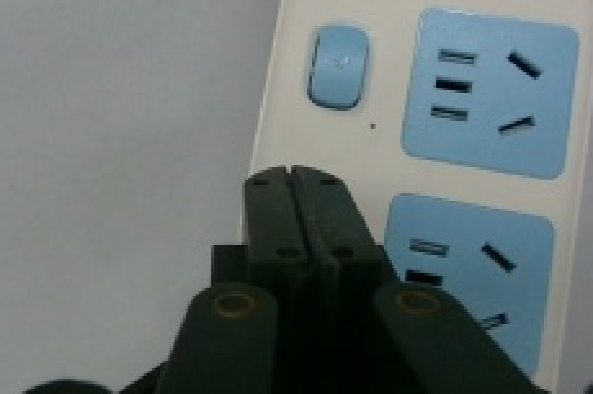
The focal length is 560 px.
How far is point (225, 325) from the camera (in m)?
0.068
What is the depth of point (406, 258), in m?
0.118
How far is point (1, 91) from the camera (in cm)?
16.3
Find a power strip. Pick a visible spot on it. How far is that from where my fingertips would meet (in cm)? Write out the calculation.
Where the fingertips would meet: at (295, 207), depth ≈ 11.2 cm
Power strip: at (429, 91), depth ≈ 12.2 cm
Ahead = object depth - fingertip depth = 12.2 - 11.2 = 1.0 cm
Right of the fingertips ≈ 3.0 cm
Down from the fingertips ≈ -2.5 cm
Straight-line distance = sqrt(ahead^2 + right^2 + down^2) = sqrt(1.0^2 + 3.0^2 + (-2.5)^2) = 4.0 cm
